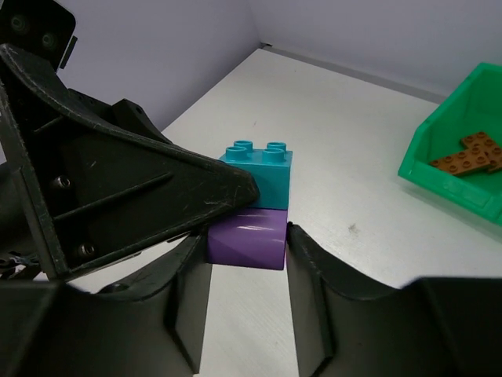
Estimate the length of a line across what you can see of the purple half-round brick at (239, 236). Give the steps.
Real span ≈ 3.1 cm
Edges: (209, 234), (285, 240)
Apparent span = √((285 − 209)² + (240 − 234)²) = 76 px
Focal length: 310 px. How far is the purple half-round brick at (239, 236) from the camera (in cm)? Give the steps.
Distance = focal length × real span / apparent span = 310 × 3.1 / 76 = 12.6 cm
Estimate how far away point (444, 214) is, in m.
0.391
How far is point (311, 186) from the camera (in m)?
0.484
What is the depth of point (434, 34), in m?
0.460
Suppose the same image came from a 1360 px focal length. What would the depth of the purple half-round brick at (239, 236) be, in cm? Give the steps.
Distance = focal length × real span / apparent span = 1360 × 3.1 / 76 = 55.5 cm
